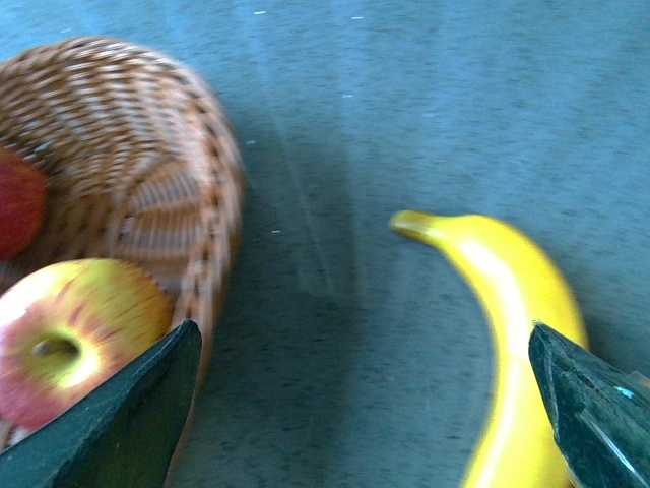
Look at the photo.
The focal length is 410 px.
does moving the banana at pixel [520, 289] to the wicker basket at pixel [127, 132] mean bringing it closer to the camera or farther from the camera? -> farther
hand left of the banana at pixel [520, 289]? -> yes
To get the banana at pixel [520, 289] over to the red apple at pixel [23, 190], would it have to go right or left in the image? -> left
is the wicker basket at pixel [127, 132] on the right or left of the robot hand in this shot? -> left
